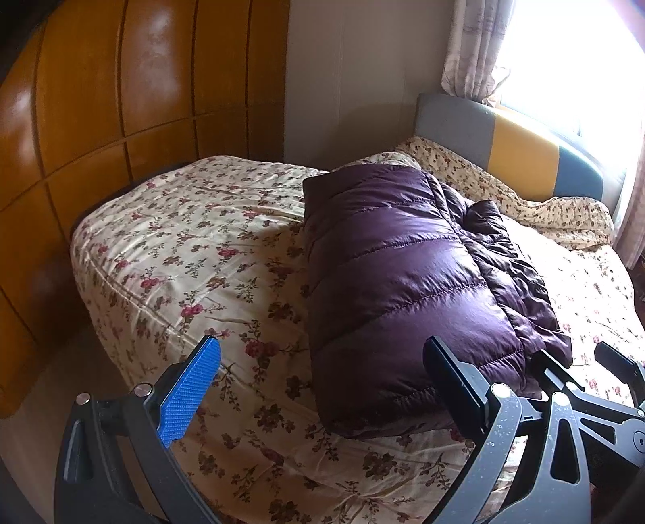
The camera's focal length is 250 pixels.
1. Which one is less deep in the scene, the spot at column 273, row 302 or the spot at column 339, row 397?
spot at column 339, row 397
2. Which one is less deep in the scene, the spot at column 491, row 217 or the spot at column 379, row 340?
spot at column 379, row 340
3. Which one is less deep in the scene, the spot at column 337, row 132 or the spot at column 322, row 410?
spot at column 322, row 410
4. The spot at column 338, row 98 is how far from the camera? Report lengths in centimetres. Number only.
132.4
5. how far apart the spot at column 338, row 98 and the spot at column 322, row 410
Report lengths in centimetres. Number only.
168.0
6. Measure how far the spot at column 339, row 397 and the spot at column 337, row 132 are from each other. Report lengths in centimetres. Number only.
165.8
